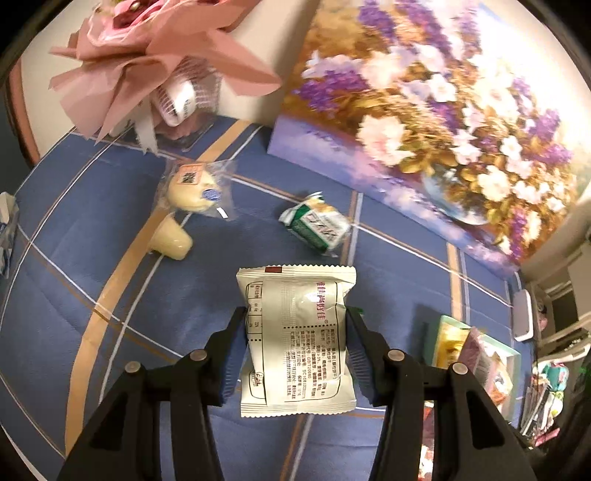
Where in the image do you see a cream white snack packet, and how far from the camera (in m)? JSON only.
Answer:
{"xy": [295, 340], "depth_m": 0.106}

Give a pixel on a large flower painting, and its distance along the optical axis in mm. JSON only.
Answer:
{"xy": [424, 122], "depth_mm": 231}

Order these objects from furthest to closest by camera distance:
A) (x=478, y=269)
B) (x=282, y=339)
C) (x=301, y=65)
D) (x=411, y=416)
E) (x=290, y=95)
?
(x=478, y=269) > (x=290, y=95) > (x=301, y=65) > (x=282, y=339) > (x=411, y=416)

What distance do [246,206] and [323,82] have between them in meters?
0.195

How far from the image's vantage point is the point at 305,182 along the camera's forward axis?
0.320m

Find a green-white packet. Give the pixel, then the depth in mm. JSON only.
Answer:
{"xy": [317, 225], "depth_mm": 251}

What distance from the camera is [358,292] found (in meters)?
0.255

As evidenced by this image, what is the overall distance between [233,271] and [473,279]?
417 mm

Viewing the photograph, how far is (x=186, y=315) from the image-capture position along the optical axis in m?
0.196

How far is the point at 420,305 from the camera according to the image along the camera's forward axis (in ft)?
0.887

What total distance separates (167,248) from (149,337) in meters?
0.090

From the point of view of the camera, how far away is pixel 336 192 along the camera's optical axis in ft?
1.071

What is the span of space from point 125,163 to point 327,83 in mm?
317

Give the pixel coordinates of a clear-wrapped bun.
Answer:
(192, 190)

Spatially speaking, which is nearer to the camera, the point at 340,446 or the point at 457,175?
the point at 340,446

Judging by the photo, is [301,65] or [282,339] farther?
[301,65]

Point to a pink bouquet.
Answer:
[147, 48]

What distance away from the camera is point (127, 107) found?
0.465 feet

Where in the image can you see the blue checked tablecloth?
(92, 259)

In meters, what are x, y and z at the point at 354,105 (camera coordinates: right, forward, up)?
(0.079, 0.246, 0.196)

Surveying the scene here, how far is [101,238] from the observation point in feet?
0.655

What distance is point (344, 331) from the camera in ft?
0.364

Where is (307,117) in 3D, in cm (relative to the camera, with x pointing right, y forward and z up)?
(1.8, 27.5, 18.9)
